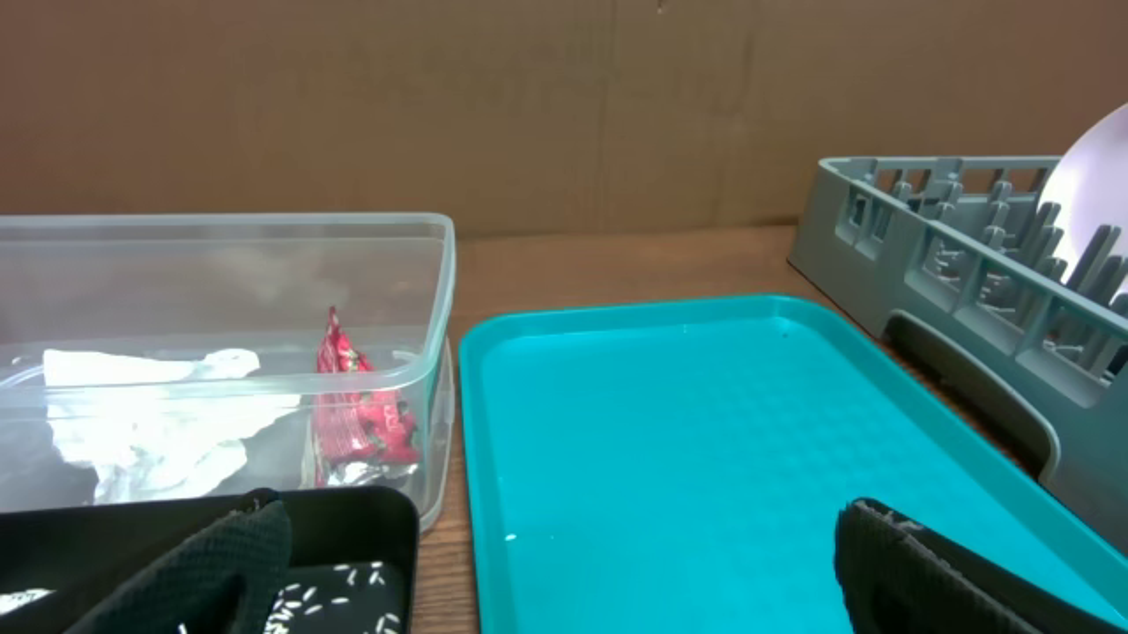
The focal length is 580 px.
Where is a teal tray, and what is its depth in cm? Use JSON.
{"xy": [682, 425], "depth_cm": 36.2}
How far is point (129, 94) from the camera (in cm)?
48.9
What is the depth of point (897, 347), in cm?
44.6
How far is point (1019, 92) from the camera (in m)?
0.631
